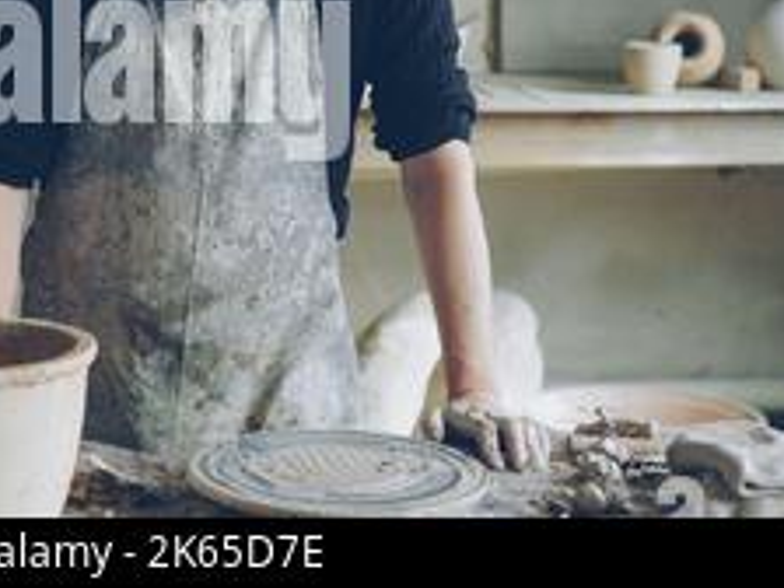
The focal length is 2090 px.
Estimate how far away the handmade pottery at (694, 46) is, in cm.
410.5
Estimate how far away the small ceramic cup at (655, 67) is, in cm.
399.0
